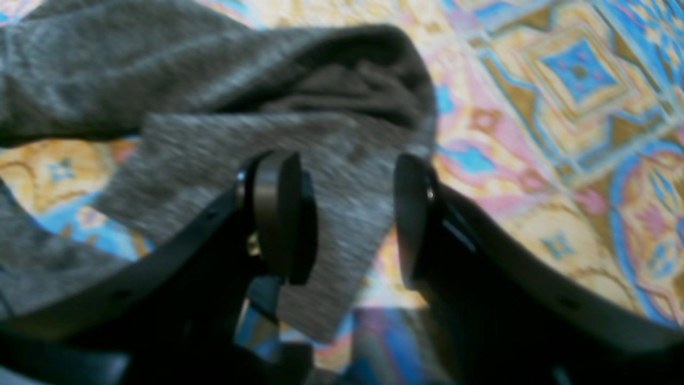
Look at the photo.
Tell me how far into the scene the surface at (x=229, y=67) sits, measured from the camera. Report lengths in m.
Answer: 0.119 meters
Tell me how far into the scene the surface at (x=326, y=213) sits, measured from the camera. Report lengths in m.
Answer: 0.109 meters
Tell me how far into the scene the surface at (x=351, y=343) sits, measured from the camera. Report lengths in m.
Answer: 0.111 meters
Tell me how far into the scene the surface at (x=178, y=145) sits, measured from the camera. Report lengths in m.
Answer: 0.109 meters
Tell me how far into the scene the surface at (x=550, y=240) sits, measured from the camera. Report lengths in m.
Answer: 0.122 meters
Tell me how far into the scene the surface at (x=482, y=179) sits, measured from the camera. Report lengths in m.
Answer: 0.129 meters
